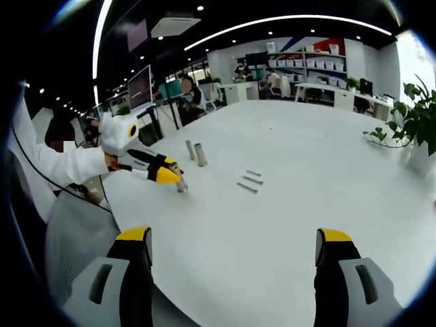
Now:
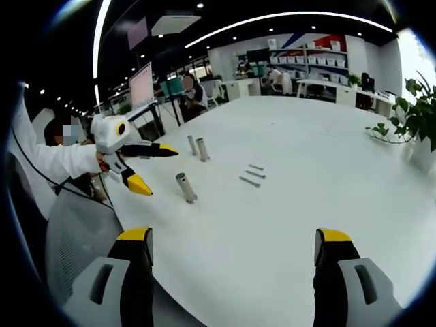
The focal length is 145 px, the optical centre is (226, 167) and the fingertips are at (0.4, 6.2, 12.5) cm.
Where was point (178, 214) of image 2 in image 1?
[176, 217]
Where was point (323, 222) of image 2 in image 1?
[322, 223]
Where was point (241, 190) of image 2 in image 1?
[239, 195]
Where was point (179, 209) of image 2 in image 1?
[177, 212]
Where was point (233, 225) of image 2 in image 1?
[230, 230]
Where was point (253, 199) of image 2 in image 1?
[250, 204]
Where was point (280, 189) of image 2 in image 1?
[277, 194]
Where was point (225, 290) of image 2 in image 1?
[223, 292]
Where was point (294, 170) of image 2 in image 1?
[291, 176]
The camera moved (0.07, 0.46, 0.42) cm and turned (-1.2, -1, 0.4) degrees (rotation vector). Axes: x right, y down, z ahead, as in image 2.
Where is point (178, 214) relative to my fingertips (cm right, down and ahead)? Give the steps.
In image 1: (176, 217)
Lens distortion: small
Corrected for the turn = (176, 217) rotated by (1.2, 1, -0.4) degrees = (179, 214)
Parallax in x = 179 - 178 = 1 px, too small to triangulate
Estimated depth ≈ 26.3 cm
Right of the camera ≈ -9.4 cm
Down from the camera ≈ 9.3 cm
From the fingertips = (right, down, depth) - fingertips = (-9.4, 9.3, 26.3) - (0.4, 6.2, 12.5) = (-9.8, 3.1, 13.8) cm
Between the fingers? no
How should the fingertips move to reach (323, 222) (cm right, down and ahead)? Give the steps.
In image 1: (322, 223)
Lens distortion: too large to triangulate
Estimated depth ≈ 18.5 cm
Right of the camera ≈ 15.9 cm
Down from the camera ≈ 9.0 cm
From the fingertips = (right, down, depth) - fingertips = (15.9, 9.0, 18.5) - (0.4, 6.2, 12.5) = (15.5, 2.8, 6.0) cm
Between the fingers? no
